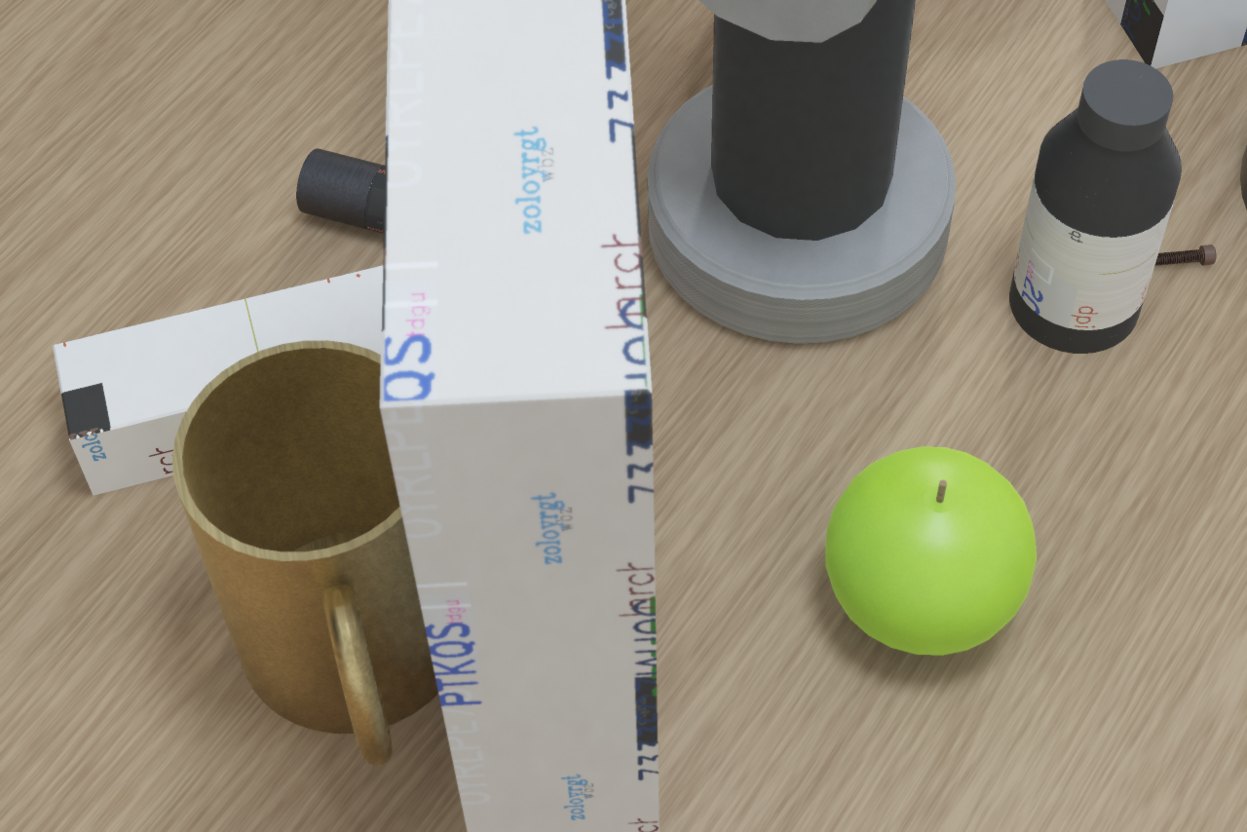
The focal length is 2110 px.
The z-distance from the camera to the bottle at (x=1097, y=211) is 72.5 centimeters.
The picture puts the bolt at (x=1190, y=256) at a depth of 80.9 centimeters.
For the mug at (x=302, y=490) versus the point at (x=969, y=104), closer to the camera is the mug at (x=302, y=490).
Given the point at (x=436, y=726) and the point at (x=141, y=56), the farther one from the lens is the point at (x=141, y=56).
